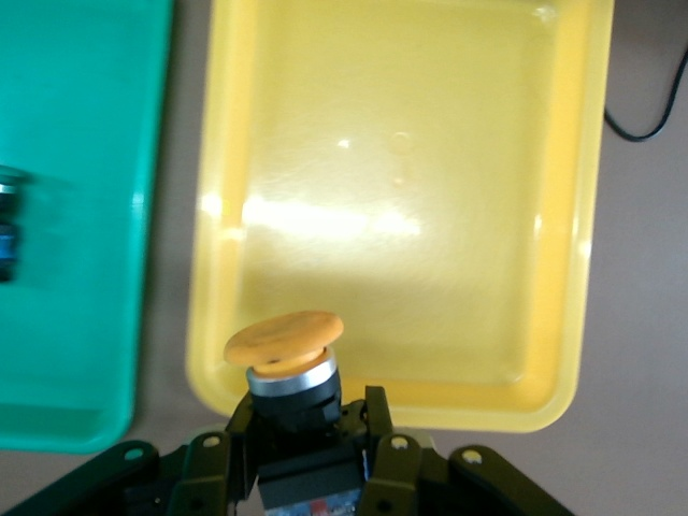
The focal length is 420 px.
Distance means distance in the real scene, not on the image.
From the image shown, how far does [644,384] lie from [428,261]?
19.6 cm

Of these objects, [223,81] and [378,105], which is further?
[378,105]

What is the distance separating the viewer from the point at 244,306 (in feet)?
0.971

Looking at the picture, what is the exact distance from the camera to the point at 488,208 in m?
0.307

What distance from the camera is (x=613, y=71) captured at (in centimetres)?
31.3

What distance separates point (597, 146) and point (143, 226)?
31.0 cm

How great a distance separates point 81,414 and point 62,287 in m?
0.089

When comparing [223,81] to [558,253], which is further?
[558,253]

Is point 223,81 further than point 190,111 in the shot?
No

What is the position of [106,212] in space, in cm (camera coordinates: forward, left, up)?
(29.1, 16.9, 3.3)

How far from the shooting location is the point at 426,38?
0.988ft

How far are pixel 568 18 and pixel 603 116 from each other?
0.249 feet

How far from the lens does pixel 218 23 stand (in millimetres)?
265

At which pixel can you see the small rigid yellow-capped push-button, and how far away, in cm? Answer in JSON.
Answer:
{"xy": [285, 361], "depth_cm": 13.2}

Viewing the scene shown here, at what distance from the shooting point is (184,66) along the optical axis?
29.2 cm

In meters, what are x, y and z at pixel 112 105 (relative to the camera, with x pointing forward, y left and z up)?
(0.290, 0.165, 0.108)

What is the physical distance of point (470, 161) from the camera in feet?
1.001

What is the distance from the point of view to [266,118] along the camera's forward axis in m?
0.294
